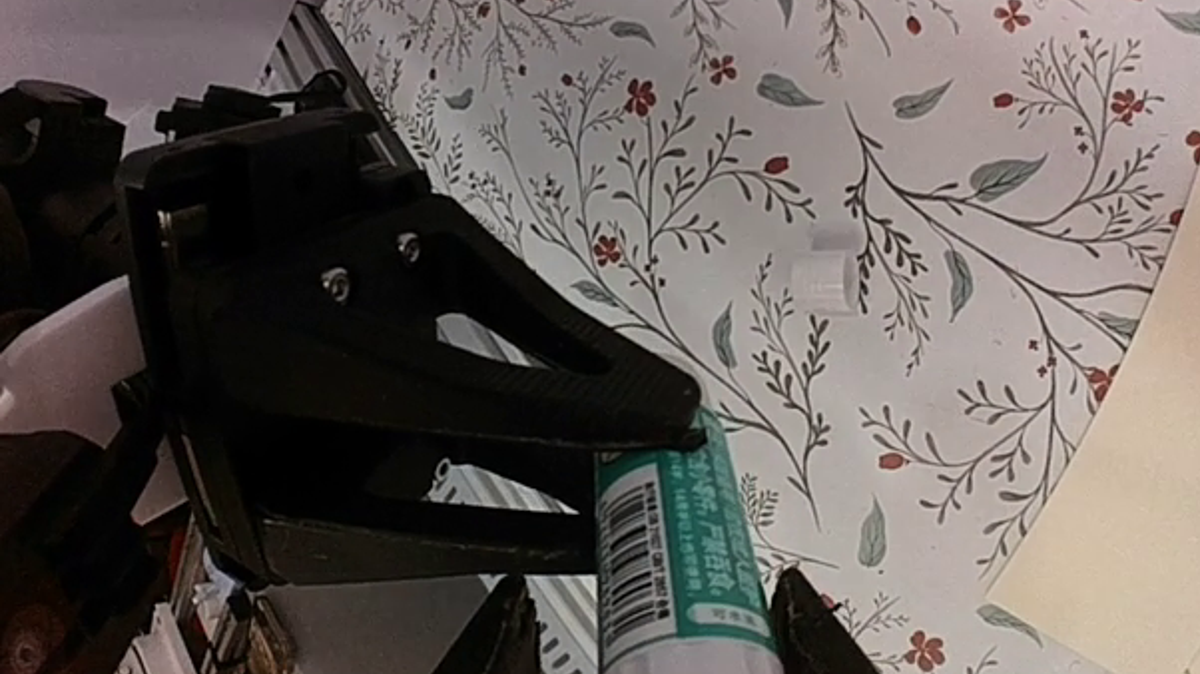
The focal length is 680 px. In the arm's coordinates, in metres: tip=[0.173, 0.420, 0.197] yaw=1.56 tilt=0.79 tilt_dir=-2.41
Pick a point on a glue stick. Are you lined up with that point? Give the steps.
Glue stick: at (688, 661)
Where the gripper would land if it went straight down: (649, 601)
Gap right in the image ~ 0.019 m
Gap up in the image ~ 0.004 m
Image right, in the arm's axes = (cos(yaw), sin(yaw)) = (cos(1.56), sin(1.56)) = (0.011, 1.000)
Image up, in the arm's axes = (-sin(yaw), cos(yaw)) = (-1.000, 0.011)
Move = gap right * image right + gap up * image up = 0.019 * (0.011, 1.000) + 0.004 * (-1.000, 0.011) = (-0.004, 0.019) m
Target = tip + move = (0.173, 0.420) + (-0.004, 0.019) = (0.169, 0.439) m
Length of the move = sqrt((-0.004)**2 + 0.019**2) = 0.019 m
Lined up (within 0.02 m)? 0.019 < 0.02, so yes
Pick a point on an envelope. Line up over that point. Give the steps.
Envelope: at (1145, 565)
Where the gripper would land if it went straight down: (649, 601)
Gap right in the image ~ 0.095 m
Gap up in the image ~ -0.057 m (as if seen from straight overhead; perspective puts the point's pixel above the landing spot)
Image right, in the arm's axes = (cos(yaw), sin(yaw)) = (cos(1.56), sin(1.56)) = (0.011, 1.000)
Image up, in the arm's axes = (-sin(yaw), cos(yaw)) = (-1.000, 0.011)
Move = gap right * image right + gap up * image up = 0.095 * (0.011, 1.000) + (-0.057) * (-1.000, 0.011) = (0.058, 0.094) m
Target = tip + move = (0.173, 0.420) + (0.058, 0.094) = (0.231, 0.514) m
Length of the move = sqrt(0.058**2 + 0.094**2) = 0.110 m
Lined up already (within 0.02 m)? 0.110 >= 0.02, so no
